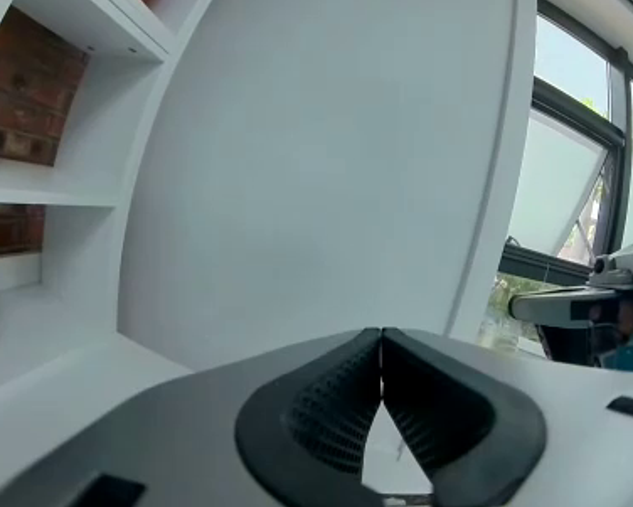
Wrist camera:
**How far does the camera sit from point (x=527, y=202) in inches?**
40.3 in.

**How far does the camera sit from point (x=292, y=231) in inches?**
27.6 in.

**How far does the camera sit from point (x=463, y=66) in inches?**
21.7 in.

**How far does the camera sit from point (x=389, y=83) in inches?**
23.5 in.

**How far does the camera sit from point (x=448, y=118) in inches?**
23.3 in.

